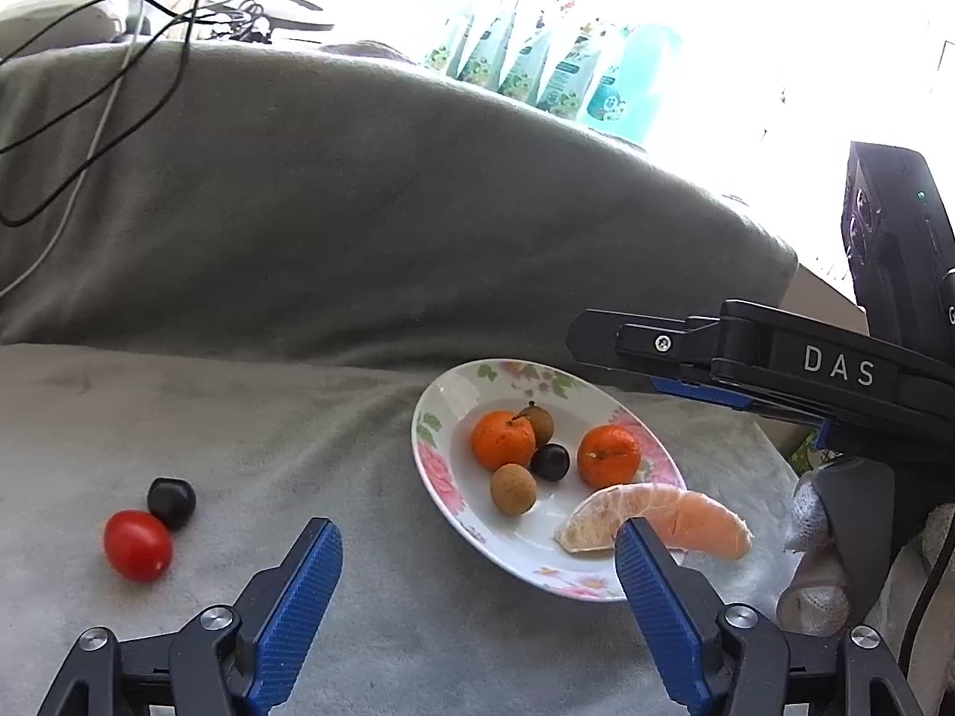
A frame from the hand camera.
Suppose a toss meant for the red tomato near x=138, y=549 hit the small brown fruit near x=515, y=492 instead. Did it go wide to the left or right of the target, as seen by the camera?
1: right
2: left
1
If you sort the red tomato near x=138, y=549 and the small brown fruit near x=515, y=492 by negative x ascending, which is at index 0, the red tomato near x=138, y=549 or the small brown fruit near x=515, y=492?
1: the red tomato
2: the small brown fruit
2
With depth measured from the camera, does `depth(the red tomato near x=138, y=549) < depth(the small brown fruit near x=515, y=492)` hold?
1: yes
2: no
1
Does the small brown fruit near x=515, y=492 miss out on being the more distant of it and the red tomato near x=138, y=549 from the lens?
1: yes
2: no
2
